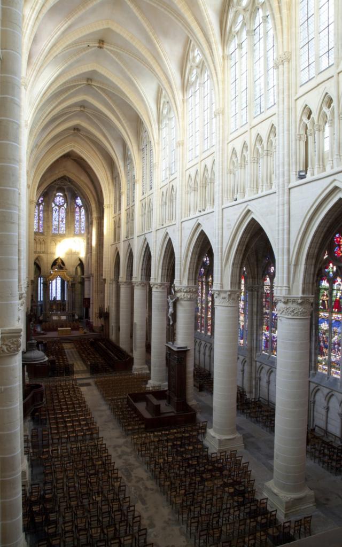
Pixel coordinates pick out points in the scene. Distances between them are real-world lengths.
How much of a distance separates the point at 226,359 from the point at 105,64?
19.9m

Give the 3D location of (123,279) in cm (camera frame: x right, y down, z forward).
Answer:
(-418, 54, 3550)

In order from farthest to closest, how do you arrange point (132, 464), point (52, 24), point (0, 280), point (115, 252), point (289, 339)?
1. point (115, 252)
2. point (52, 24)
3. point (132, 464)
4. point (289, 339)
5. point (0, 280)

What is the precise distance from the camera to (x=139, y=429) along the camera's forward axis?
1881 centimetres

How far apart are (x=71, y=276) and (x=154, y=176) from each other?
32720 millimetres

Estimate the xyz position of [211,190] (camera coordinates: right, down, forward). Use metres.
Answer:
(1.93, -3.89, 18.92)

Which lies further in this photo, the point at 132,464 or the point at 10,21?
the point at 132,464

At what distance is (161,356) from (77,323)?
27542 millimetres

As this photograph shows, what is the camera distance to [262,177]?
48.2ft

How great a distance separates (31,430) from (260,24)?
1938 centimetres

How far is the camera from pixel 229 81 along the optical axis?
17.3 metres

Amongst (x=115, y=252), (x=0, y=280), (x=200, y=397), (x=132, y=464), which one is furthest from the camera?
(x=115, y=252)

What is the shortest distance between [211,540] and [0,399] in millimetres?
7445

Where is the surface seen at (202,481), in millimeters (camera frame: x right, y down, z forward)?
(1016, 6766, 13047)

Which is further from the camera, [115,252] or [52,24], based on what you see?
[115,252]

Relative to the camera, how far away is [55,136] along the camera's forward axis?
1452 inches

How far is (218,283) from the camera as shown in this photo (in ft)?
56.3

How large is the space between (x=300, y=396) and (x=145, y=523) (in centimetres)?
601

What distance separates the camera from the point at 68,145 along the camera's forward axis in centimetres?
3941

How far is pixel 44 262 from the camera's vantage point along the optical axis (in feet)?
181

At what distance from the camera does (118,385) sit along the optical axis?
25.3 m

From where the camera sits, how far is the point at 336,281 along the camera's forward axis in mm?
18016
